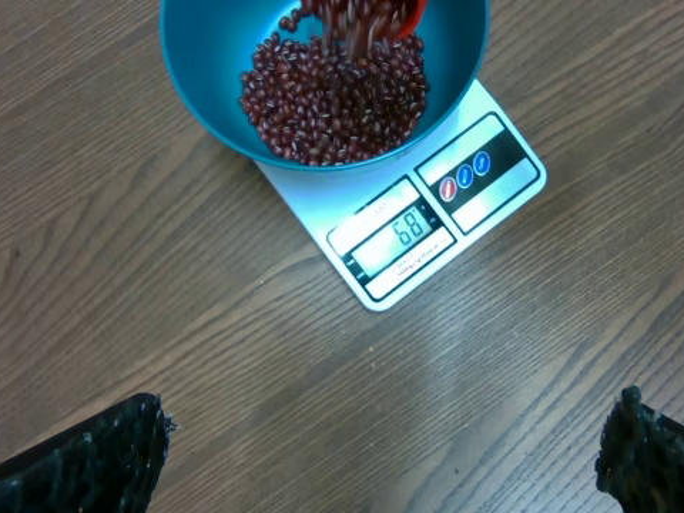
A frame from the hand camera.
### you're the gripper. is the flat white kitchen scale at (433, 214) less than 28cm from your fingertips?
Yes

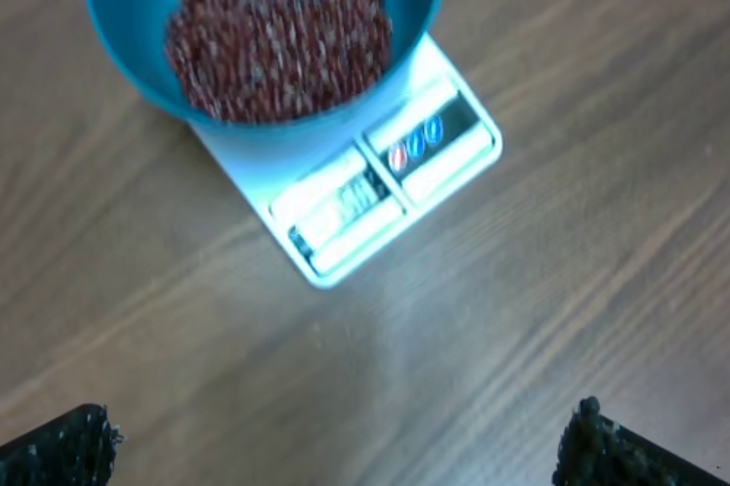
### you're the gripper. is the scale at (372, 192) less than 10cm from your fingertips?
No

